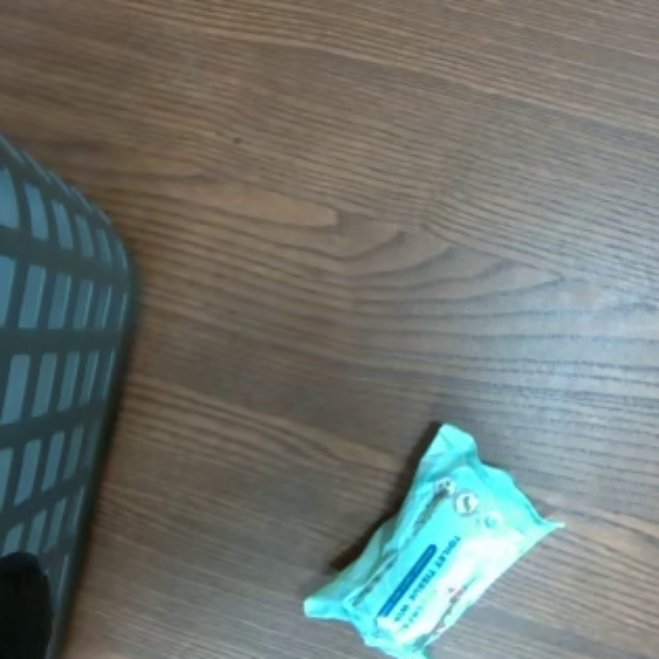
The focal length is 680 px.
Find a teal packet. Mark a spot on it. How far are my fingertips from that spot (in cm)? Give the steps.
Where the fingertips would meet: at (391, 594), depth ≈ 9.5 cm
Teal packet: at (466, 528), depth ≈ 35.6 cm
Forward = object depth - fingertip depth = 35.6 - 9.5 = 26.1 cm
Right of the fingertips ≈ 3.7 cm
Down from the fingertips ≈ 5.8 cm
Distance = √(forward² + right² + down²) = √(26.1² + 3.7² + 5.8²) = 27.0 cm
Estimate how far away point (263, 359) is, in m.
0.39
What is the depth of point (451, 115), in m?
0.39
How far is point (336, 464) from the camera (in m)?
0.39
